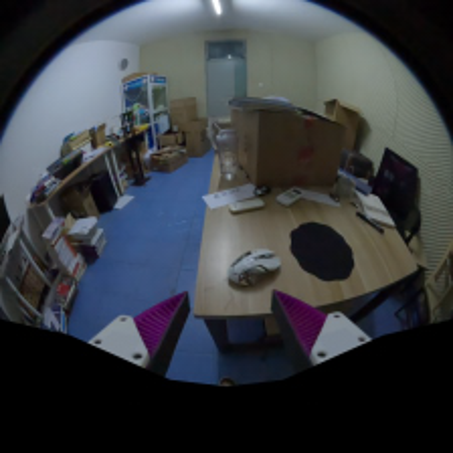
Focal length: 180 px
Question: How long is the grey-white mouse at (x=253, y=265)?
A. 3.2cm B. 23.2cm C. 12.0cm D. 6.2cm
Answer: C. 12.0cm

Question: Determine the physical width of the grey-white mouse at (x=253, y=265).
A. 7.1cm B. 4.9cm
Answer: A. 7.1cm

Question: The grey-white mouse at (x=253, y=265) to the large cardboard box at (x=288, y=142), how far?
A. 30.6cm B. 47.4cm
Answer: B. 47.4cm

Question: What's the camera depth reading for the grey-white mouse at (x=253, y=265)?
A. 22.5cm B. 36.5cm C. 8.5cm D. 13.9cm
Answer: B. 36.5cm

Question: Looking at this photo, what's the depth of the wooden table at (x=304, y=290)?
A. 35.2cm B. 16.1cm
Answer: A. 35.2cm

